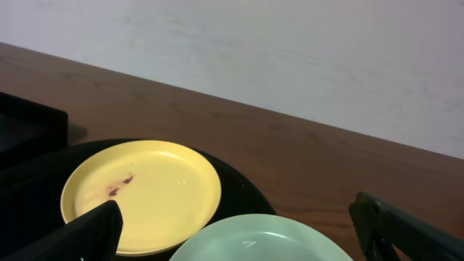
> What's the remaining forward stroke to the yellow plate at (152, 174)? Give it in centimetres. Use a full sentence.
The gripper's remaining advance to be level with the yellow plate at (152, 174) is 20.9 centimetres.
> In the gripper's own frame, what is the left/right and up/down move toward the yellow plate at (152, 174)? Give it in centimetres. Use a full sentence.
The alignment correction needed for the yellow plate at (152, 174) in the tool frame is 11.3 centimetres to the left and 12.8 centimetres down.
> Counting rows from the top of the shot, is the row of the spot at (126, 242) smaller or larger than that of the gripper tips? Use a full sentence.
The row number is larger for the spot at (126, 242).
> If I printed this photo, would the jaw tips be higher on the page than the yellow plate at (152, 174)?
No.
